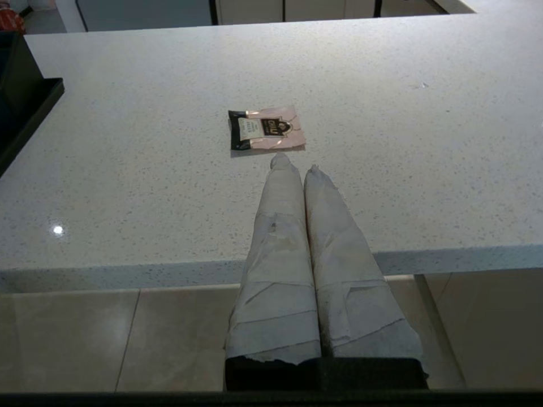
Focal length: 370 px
depth order point (7,48) vs point (401,188) - farther: point (7,48)
tea sachet position in the image: (266,128)
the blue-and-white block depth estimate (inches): Not found.
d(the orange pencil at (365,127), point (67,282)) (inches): Not in view.
